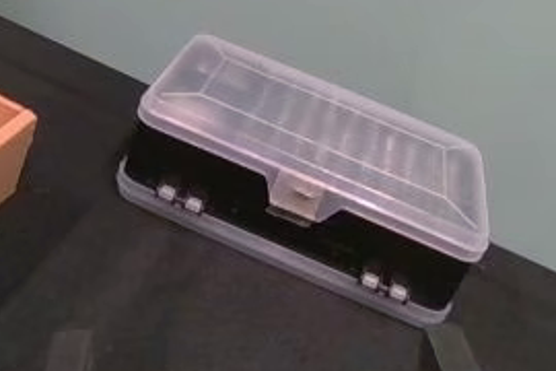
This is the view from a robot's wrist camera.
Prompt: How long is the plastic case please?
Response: Approx. 14.9 cm

